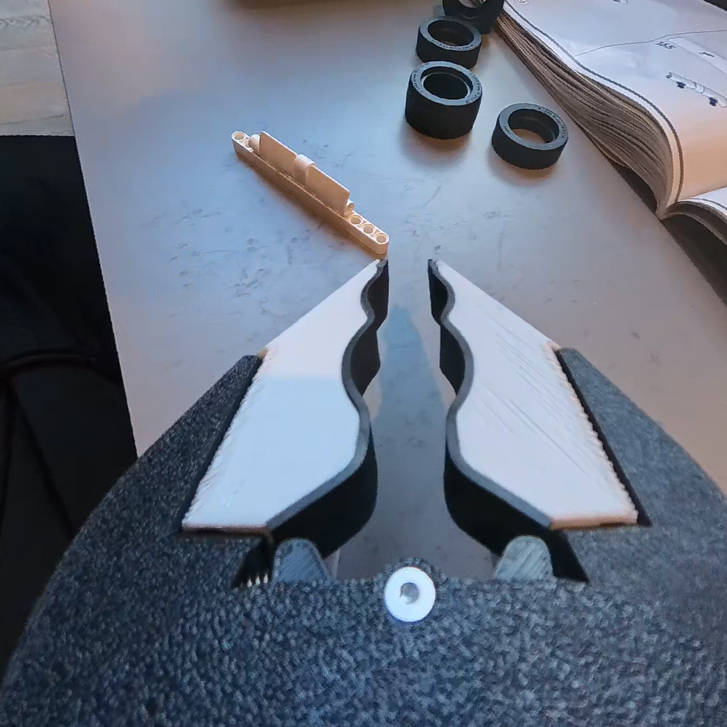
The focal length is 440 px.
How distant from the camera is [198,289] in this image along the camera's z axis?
0.650 feet

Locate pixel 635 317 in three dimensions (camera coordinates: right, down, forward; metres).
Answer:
(0.134, -0.024, 0.199)

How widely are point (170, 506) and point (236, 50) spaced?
296mm

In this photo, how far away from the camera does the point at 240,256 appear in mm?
206

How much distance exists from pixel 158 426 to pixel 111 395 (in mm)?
129

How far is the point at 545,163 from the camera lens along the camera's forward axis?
0.765 feet

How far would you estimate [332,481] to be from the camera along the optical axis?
7.2 cm

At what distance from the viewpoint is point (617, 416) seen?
0.078 m

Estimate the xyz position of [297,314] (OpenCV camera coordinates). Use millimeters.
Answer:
(-26, -24, 195)

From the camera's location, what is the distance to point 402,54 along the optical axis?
27.5 centimetres

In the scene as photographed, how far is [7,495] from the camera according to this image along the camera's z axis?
250 mm

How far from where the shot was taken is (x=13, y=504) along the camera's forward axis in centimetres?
24.8

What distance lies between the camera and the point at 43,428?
265 millimetres

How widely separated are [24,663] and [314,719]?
34mm

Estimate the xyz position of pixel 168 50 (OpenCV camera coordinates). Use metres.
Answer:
(-0.116, -0.193, 0.262)
